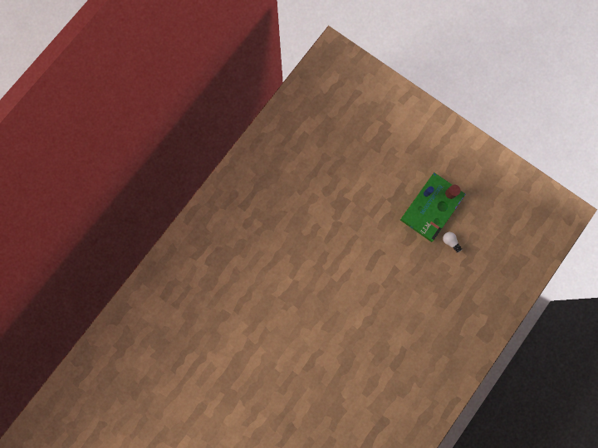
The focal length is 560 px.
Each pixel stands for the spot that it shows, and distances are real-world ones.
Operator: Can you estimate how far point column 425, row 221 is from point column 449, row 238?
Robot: 5.3 centimeters
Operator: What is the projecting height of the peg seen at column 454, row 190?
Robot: 2.7 centimeters
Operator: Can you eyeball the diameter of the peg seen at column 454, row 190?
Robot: 2.1 centimeters
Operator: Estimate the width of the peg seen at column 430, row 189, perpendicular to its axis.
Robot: 1.2 centimeters
